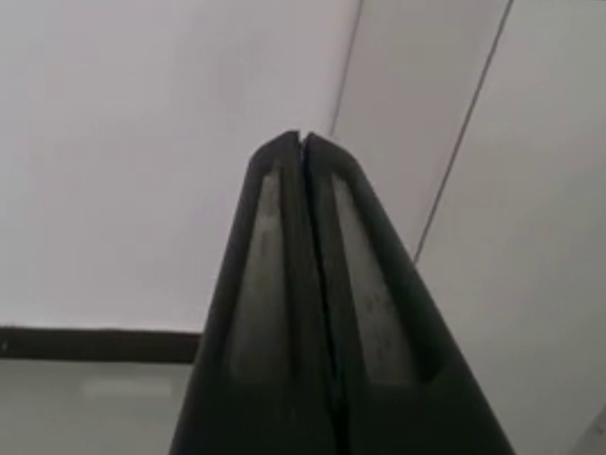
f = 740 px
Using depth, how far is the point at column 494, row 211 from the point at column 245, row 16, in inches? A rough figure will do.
About 9 in

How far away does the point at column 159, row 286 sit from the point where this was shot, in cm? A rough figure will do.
About 67 cm

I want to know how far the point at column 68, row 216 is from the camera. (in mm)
About 593 mm

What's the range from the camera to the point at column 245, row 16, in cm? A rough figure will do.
About 49 cm

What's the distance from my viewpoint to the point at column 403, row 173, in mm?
About 402 mm

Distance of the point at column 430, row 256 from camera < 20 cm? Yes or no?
No

